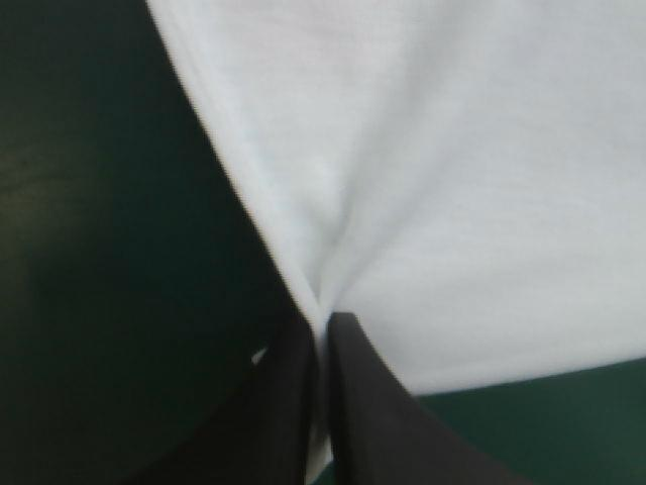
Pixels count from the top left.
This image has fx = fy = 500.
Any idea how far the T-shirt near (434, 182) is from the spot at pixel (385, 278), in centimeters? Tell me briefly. Straight-line distance, the T-shirt near (434, 182) to the spot at pixel (385, 278): 2.7 cm.
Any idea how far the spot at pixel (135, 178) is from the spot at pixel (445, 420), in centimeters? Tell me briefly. Straight-line distance, the spot at pixel (135, 178) to the spot at pixel (445, 420): 10.4 cm.
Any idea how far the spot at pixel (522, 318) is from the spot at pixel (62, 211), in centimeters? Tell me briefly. Straight-line distance, the spot at pixel (522, 318) to the spot at pixel (62, 211): 11.6 cm.
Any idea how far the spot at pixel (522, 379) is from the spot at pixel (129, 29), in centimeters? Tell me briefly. Straight-line distance, the spot at pixel (522, 379) to the spot at pixel (129, 29): 13.1 cm.
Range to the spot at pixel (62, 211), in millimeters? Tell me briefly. The depth of the spot at pixel (62, 211) is 107 mm.
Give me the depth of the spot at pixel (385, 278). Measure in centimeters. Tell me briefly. The spot at pixel (385, 278) appears at a camera distance of 12.6 cm.
